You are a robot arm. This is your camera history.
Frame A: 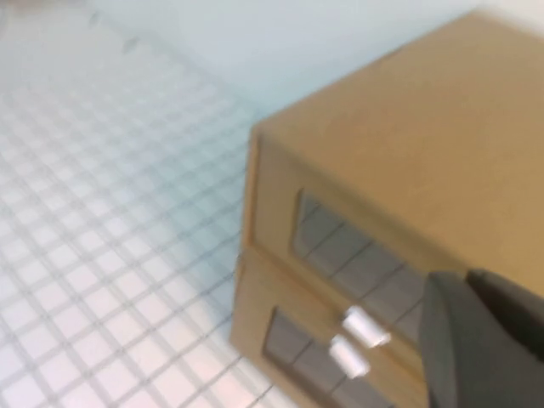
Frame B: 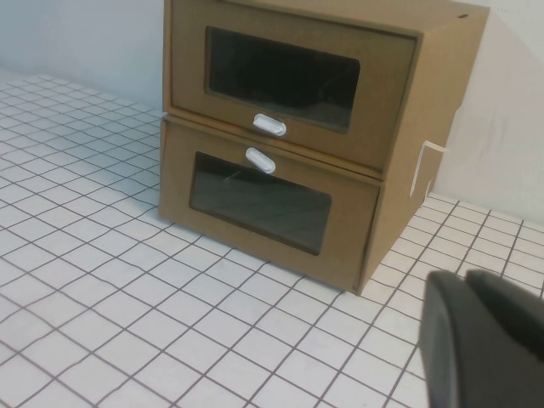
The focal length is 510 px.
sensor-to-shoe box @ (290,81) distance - 19.9 inches.
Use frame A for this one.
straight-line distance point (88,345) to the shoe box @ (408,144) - 16.3 inches.
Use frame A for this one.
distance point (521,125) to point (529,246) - 5.6 inches.
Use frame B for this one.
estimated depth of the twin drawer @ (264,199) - 22.3 inches.
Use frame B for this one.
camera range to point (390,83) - 17.9 inches.
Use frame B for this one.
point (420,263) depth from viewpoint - 24.5 inches.
